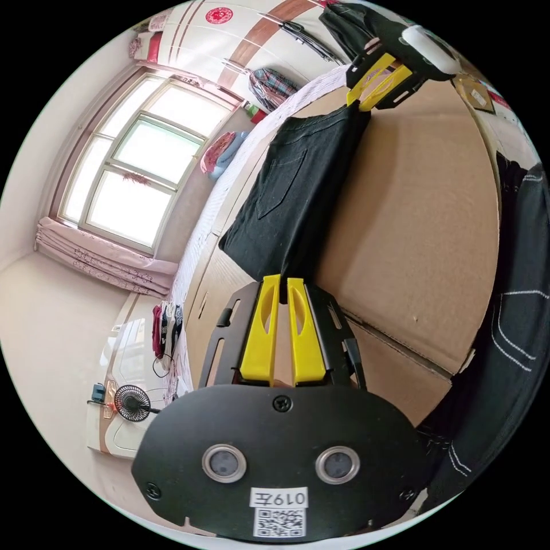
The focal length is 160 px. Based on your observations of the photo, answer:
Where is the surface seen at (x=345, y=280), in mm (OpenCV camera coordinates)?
(95, 2, 217)

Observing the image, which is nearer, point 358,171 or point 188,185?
point 358,171

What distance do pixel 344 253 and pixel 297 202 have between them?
0.417ft

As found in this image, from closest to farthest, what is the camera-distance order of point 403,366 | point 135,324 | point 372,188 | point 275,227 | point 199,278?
point 403,366 → point 372,188 → point 275,227 → point 199,278 → point 135,324

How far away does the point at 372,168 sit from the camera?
0.21 m

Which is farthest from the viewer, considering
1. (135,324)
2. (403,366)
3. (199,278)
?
(135,324)

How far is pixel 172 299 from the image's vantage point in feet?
6.67

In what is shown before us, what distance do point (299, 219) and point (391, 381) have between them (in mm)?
249

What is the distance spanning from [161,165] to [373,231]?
3736mm

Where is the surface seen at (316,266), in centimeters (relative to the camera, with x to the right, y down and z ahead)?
(6.4, -2.1, 26.2)

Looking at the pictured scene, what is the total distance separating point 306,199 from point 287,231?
64 mm

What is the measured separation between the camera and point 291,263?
234mm

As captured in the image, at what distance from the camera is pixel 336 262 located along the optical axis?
0.23 metres

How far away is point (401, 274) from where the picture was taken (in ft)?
0.52

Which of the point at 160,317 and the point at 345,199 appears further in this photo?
the point at 160,317

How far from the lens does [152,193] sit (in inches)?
89.02

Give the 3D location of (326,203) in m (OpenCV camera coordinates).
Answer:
(0.077, -0.119, 0.233)

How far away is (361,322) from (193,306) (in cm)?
93.1

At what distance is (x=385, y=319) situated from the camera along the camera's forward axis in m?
0.16

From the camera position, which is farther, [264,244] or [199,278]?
[199,278]

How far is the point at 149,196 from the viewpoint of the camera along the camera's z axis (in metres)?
2.25

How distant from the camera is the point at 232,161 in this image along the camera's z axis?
1.82 m

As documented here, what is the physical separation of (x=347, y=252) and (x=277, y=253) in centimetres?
11.7
